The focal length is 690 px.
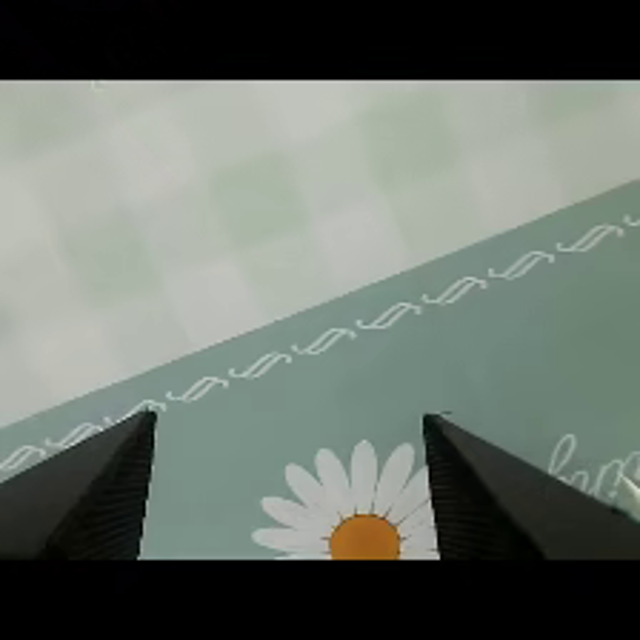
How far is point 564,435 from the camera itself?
0.351m

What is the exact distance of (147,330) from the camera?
33.9cm

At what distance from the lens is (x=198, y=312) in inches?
13.26

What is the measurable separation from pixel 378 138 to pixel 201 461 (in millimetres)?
183

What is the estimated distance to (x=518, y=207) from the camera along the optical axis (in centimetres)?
32.7

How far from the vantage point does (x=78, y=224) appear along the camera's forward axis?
32.7cm

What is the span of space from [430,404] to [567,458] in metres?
0.078

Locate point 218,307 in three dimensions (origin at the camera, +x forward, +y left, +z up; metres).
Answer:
(0.336, 0.039, 0.012)

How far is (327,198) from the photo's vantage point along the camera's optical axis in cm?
32.5

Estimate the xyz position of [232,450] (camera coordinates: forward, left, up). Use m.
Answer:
(0.352, 0.033, -0.061)

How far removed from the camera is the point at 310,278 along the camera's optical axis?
0.333 metres

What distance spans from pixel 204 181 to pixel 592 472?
0.246m

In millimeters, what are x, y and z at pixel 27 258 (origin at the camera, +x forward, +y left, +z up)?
(330, 131, 35)

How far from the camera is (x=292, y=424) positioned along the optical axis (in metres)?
0.349

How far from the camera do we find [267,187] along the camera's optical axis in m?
0.324

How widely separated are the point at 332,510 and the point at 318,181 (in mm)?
168

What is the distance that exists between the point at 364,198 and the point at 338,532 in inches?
6.84

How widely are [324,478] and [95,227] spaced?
0.557ft
